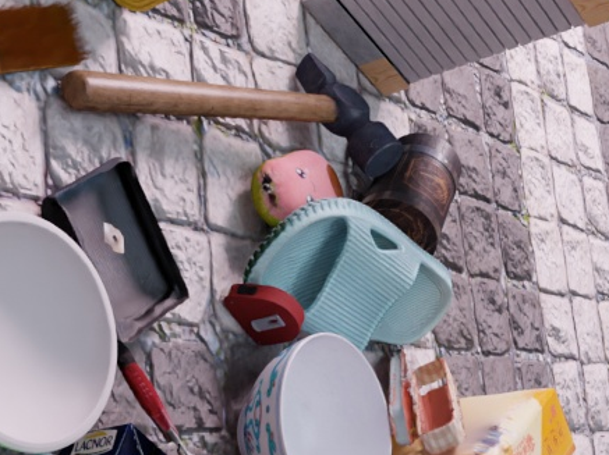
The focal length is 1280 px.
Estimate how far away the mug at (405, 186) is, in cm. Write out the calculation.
Endpoints: (447, 142), (394, 224)
Physical span ≈ 9.0 cm
Apparent span = √((447 - 394)² + (224 - 142)²) = 98 px
Distance = focal length × physical span / apparent span = 1280 × 9.0 / 98 = 117.6 cm
